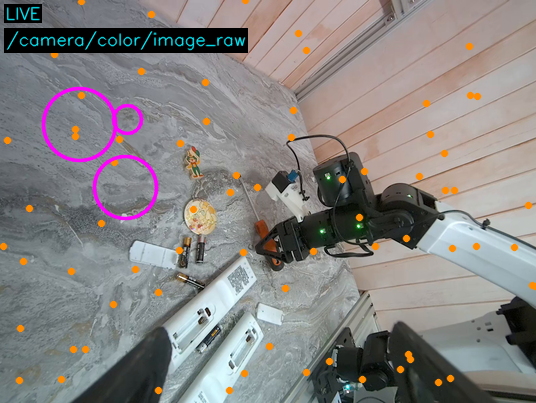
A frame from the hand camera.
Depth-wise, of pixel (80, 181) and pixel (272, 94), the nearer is pixel (80, 181).
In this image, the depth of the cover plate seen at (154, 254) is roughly three hundred eight millimetres.
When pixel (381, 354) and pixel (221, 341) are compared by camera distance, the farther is pixel (381, 354).
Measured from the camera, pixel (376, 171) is seven hundred thirty-six millimetres away.
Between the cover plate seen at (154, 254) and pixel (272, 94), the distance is five hundred sixty-four millimetres.
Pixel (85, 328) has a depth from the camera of two hundred forty millimetres.
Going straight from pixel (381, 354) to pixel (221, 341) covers three hundred twenty millimetres.
